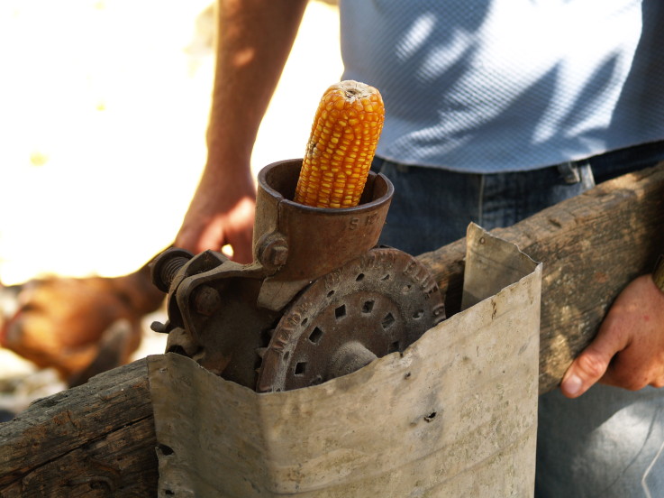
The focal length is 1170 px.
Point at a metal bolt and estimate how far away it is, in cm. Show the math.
Position in the image: (168, 267)
Edge pixels: (154, 284), (182, 249)
Size in pixels = √((182 - 154)² + (284 - 249)²) = 45 px
Real size ≈ 2.9 cm
Depth = focal length × real size / size in pixels = 1170 × 2.9 / 45 = 75.4 cm
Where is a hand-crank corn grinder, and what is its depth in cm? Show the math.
Position in the image: (305, 268)
Edge pixels: (230, 379), (381, 100)
Size in pixels = √((381 - 230)² + (379 - 100)²) = 317 px
Real size ≈ 19.4 cm
Depth = focal length × real size / size in pixels = 1170 × 19.4 / 317 = 71.6 cm
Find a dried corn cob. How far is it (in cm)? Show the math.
Position in the image: (341, 146)
Edge pixels: (321, 207), (362, 83)
Size in pixels = √((362 - 321)² + (207 - 83)²) = 131 px
Real size ≈ 7.8 cm
Depth = focal length × real size / size in pixels = 1170 × 7.8 / 131 = 69.7 cm
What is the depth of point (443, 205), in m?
1.08
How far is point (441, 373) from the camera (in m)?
0.72
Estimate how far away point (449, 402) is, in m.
0.73
